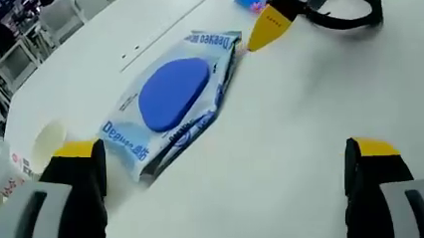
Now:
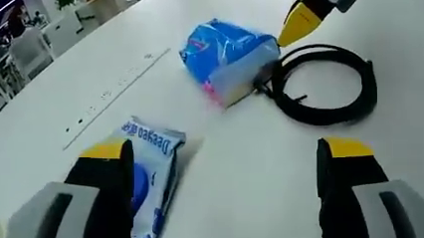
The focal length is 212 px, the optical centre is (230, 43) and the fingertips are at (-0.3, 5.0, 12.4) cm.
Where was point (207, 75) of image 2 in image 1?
out of view
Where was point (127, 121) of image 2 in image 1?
[189, 35]
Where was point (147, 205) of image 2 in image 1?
[209, 89]
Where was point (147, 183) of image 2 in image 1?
[209, 73]
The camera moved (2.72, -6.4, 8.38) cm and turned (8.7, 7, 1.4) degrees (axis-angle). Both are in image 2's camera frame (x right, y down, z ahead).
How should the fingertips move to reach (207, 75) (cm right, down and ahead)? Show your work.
Same point in image 1: out of view, so can't triangulate
Estimated depth ≈ 27.4 cm
Right of the camera = (x - centre x) × depth / focal length = (207 - 230) × 27.4 / 212 = -3.0 cm
Down from the camera = (y - centre y) × depth / focal length = (75 - 43) × 27.4 / 212 = 4.1 cm
From the fingertips = (right, down, depth) - fingertips = (-3.0, 4.1, 27.4) - (-0.3, 5.0, 12.4) = (-2.7, -0.9, 15.0) cm
Is that point where the fingertips would close? no
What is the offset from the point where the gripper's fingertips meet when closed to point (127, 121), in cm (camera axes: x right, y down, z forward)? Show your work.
Same point in image 1: (189, 35)
Lens distortion: too large to triangulate
Estimated depth ≈ 24.4 cm
Right of the camera ≈ -13.7 cm
Down from the camera ≈ 10.5 cm
From the fingertips = (right, down, depth) - fingertips = (-13.7, 10.5, 24.4) - (-0.3, 5.0, 12.4) = (-13.4, 5.5, 12.0) cm
Is that point where the fingertips would close? no
